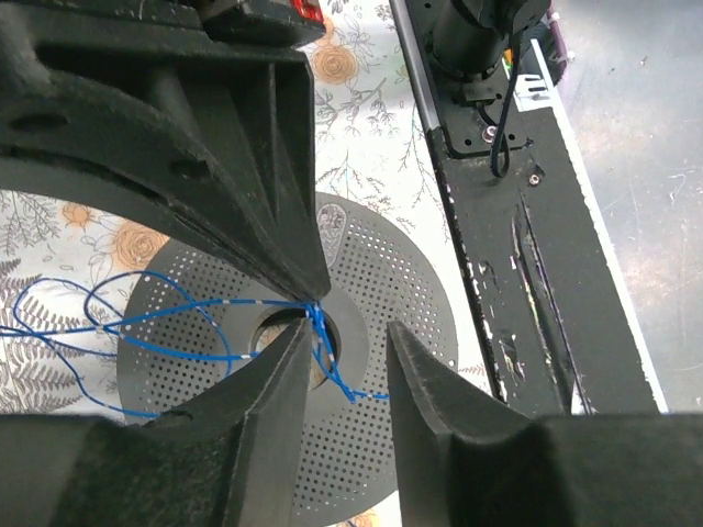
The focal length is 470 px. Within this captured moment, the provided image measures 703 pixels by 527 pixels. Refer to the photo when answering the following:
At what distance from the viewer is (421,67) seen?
421 mm

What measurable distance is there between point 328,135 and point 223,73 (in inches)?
10.96

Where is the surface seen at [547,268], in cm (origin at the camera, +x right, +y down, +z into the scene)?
(15.9, 0.4, 38.0)

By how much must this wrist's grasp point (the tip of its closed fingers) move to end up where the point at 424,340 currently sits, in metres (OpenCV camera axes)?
(0.046, 0.027, 0.140)

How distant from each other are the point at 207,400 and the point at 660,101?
20.18 inches

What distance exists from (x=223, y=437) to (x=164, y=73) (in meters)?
0.075

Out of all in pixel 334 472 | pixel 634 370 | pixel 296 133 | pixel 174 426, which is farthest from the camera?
pixel 634 370

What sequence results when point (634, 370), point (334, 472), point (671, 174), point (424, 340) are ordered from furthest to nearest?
1. point (671, 174)
2. point (634, 370)
3. point (424, 340)
4. point (334, 472)

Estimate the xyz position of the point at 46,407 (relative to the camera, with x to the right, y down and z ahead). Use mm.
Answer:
(-204, 97, 314)

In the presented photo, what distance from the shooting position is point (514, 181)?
15.68 inches

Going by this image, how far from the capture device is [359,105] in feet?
1.330

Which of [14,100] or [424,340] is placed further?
[424,340]

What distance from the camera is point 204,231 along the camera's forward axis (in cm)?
13.1

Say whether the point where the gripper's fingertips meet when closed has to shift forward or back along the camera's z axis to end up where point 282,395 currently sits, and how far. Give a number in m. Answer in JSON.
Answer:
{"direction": "back", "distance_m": 0.048}

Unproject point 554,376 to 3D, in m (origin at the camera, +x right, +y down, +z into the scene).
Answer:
(0.156, 0.087, 0.360)

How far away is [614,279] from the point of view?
0.384 metres

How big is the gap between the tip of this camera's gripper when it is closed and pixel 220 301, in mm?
152

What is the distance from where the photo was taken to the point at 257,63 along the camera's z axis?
12.5cm

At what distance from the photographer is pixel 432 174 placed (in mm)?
396

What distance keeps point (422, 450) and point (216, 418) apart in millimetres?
36

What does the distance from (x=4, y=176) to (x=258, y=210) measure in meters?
0.060

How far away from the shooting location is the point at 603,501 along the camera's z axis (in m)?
0.031

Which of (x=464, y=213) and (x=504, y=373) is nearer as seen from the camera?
(x=504, y=373)

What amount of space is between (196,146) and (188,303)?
196 mm

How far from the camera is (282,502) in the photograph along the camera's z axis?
4.14 inches

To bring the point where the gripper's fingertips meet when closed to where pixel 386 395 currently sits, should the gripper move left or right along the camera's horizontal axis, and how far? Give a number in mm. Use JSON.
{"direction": "right", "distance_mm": 21}

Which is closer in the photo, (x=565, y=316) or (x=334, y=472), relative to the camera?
(x=334, y=472)
